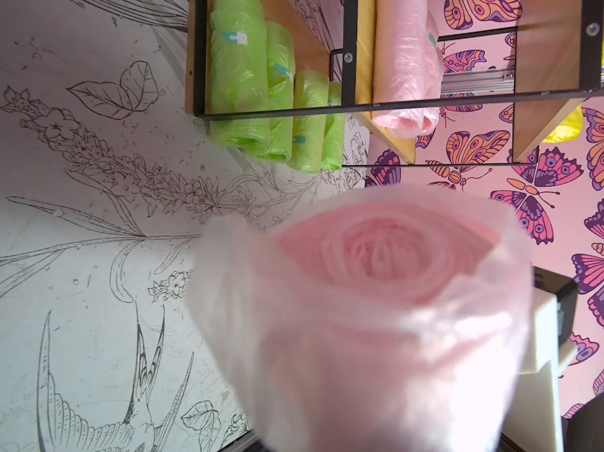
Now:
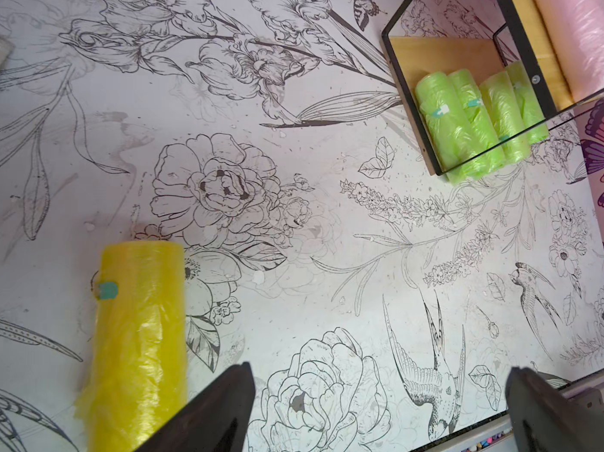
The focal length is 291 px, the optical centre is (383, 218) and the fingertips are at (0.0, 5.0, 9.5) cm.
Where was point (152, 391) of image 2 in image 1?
out of view
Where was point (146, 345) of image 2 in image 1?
out of view
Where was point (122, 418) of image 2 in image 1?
out of view
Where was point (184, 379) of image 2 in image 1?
out of view
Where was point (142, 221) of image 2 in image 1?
out of view
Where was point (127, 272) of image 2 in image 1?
out of view
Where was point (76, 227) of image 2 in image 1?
out of view
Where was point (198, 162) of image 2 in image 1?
out of view
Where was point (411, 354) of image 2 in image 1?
[84, 408]
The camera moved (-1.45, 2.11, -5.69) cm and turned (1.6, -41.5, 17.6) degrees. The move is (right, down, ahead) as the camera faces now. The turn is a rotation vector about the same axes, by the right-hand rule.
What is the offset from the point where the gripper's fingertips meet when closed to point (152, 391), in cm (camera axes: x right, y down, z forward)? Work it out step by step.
Same point in image 1: out of view, so can't triangulate
Estimated depth ≈ 18.4 cm
Right of the camera ≈ -14.6 cm
Down from the camera ≈ 10.3 cm
Offset = (right, down, depth) - fingertips = (-14.6, 10.3, 18.4) - (0.0, 5.0, 9.5) = (-14.6, 5.3, 8.9) cm
Would closing now pinch that exact spot? no
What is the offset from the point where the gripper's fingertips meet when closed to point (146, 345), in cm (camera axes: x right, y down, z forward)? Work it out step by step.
Same point in image 1: out of view, so can't triangulate
Estimated depth ≈ 18.7 cm
Right of the camera ≈ -15.2 cm
Down from the camera ≈ 7.7 cm
Offset = (right, down, depth) - fingertips = (-15.2, 7.7, 18.7) - (0.0, 5.0, 9.5) = (-15.2, 2.7, 9.2) cm
Would closing now pinch that exact spot? no
